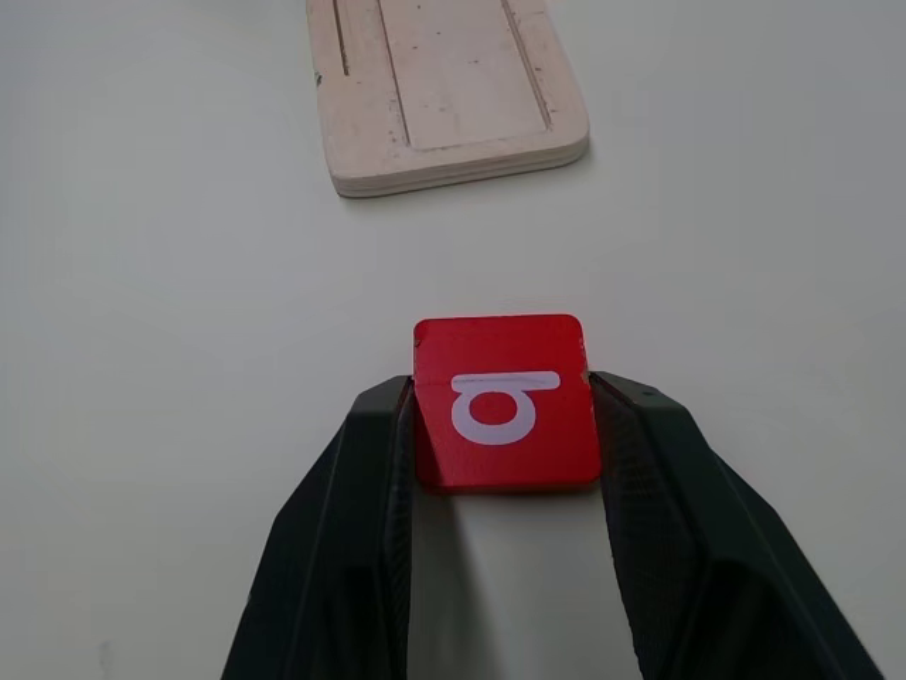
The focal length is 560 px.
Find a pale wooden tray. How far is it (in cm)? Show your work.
Position in the image: (442, 91)
Opposite edges: (319, 100), (569, 69)
Span in pixels = √((569 - 319)² + (100 - 69)²) = 252 px
Physical span ≈ 5.8 cm
Depth = focal length × physical span / span in pixels = 560 × 5.8 / 252 = 12.9 cm
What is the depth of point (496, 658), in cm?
8.7
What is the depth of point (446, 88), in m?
0.129
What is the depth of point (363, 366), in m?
0.111
